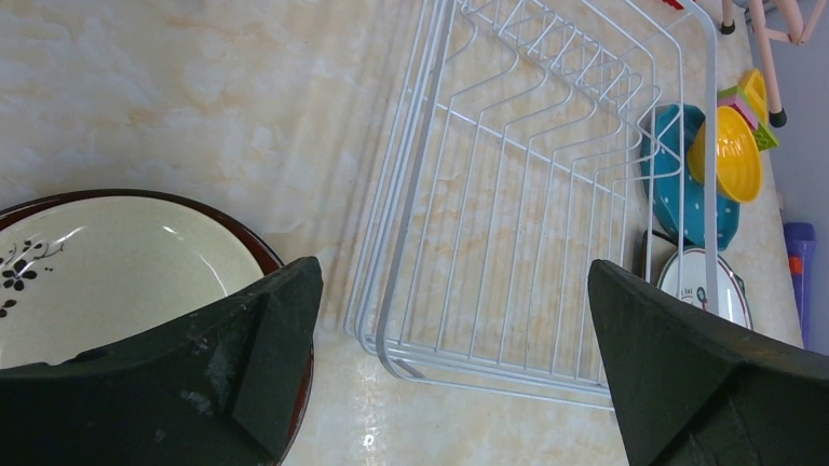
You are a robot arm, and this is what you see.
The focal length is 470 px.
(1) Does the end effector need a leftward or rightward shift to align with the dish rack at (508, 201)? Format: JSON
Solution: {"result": "right"}
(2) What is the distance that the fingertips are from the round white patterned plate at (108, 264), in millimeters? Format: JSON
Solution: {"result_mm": 217}
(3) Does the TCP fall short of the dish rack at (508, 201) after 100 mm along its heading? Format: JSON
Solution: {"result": true}
